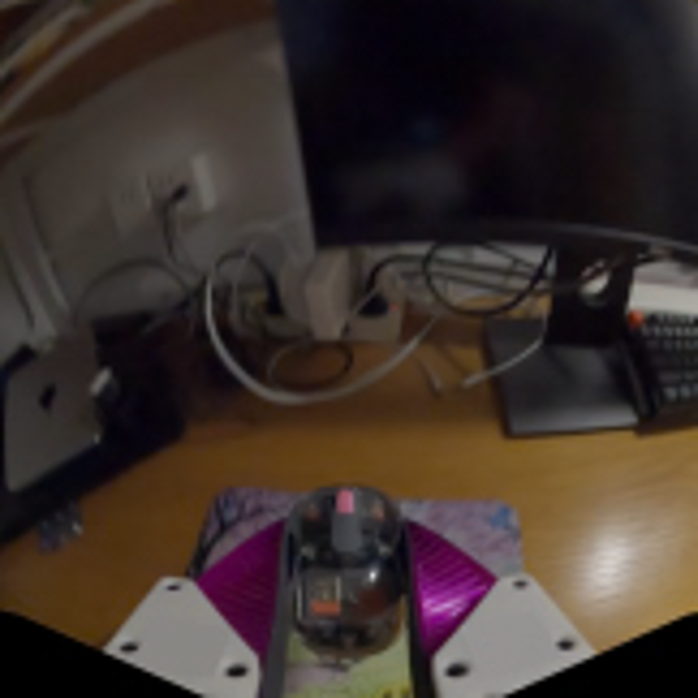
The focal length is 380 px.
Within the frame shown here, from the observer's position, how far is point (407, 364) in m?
0.436

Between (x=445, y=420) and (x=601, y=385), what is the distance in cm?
18.5

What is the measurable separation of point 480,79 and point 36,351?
0.725m

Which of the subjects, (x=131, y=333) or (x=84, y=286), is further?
(x=84, y=286)

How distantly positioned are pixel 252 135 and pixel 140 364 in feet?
1.171

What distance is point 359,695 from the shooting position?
16.5 centimetres

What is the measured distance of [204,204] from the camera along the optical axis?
19.02 inches

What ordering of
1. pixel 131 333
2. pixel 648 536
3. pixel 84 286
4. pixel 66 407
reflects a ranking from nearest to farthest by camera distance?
1. pixel 648 536
2. pixel 66 407
3. pixel 131 333
4. pixel 84 286

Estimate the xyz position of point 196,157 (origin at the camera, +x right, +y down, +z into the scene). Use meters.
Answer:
(-0.214, -0.274, 0.449)

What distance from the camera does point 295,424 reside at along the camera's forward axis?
1.256 feet

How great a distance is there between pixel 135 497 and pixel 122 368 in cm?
22.0

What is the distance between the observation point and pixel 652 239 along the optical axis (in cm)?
21.8

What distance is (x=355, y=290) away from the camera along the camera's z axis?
0.483 metres

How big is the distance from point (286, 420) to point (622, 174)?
38.9 cm

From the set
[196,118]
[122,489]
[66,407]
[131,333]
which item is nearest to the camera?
[122,489]

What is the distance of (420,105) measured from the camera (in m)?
0.202

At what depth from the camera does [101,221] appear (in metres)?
0.530

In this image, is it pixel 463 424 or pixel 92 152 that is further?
pixel 92 152

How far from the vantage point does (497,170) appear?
0.219 m

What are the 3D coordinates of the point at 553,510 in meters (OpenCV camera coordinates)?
(0.172, 0.132, 0.261)

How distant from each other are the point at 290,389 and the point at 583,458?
321mm

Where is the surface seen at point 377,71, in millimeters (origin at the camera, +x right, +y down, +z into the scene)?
(17, -179, 190)

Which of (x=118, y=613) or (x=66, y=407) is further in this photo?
(x=66, y=407)
